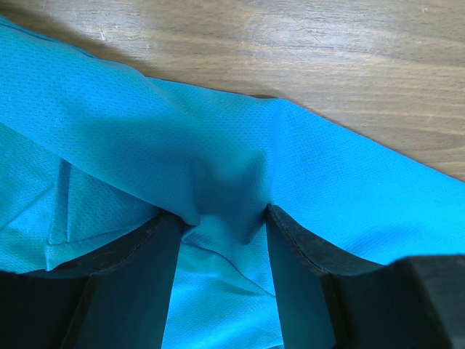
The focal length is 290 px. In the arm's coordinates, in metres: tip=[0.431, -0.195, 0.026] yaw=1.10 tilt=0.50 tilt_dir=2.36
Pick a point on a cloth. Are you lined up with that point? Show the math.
Cloth: pixel (105, 145)
Spot straight below the gripper: (223, 209)
Error right in the image ≈ -0.048 m
Error up in the image ≈ 0.042 m
Image right, in the arm's axes = (cos(yaw), sin(yaw)) = (cos(1.10), sin(1.10)) = (0.454, 0.891)
Image up, in the arm's axes = (-sin(yaw), cos(yaw)) = (-0.891, 0.454)
Move = error right * image right + error up * image up = -0.048 * (0.454, 0.891) + 0.042 * (-0.891, 0.454) = (-0.059, -0.024) m
New position = tip + move = (0.431, -0.195) + (-0.059, -0.024) = (0.372, -0.219) m
Length of the move = sqrt((-0.059)^2 + (-0.024)^2) = 0.064 m
Lined up (within 0.02 m)? 0.064 >= 0.02, so no
